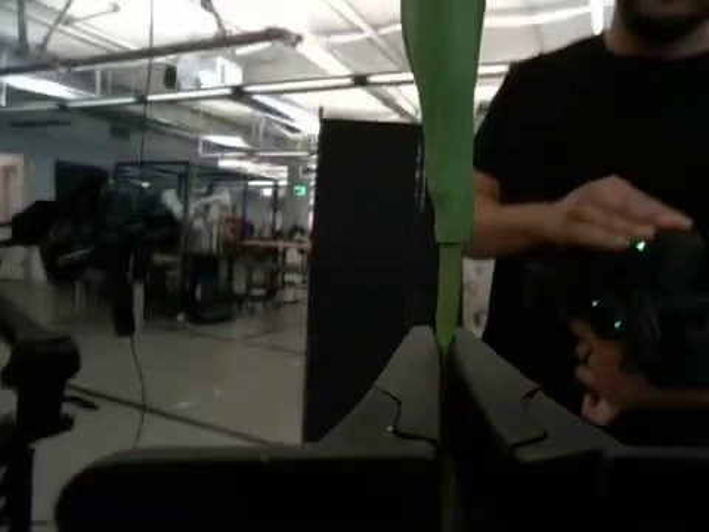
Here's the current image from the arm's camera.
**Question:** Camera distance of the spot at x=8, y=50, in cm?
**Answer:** Approx. 464 cm.

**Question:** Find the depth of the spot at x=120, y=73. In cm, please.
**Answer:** Approx. 476 cm.

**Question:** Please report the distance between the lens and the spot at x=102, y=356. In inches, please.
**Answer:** Approx. 156 in.

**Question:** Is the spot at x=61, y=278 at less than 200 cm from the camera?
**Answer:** Yes.

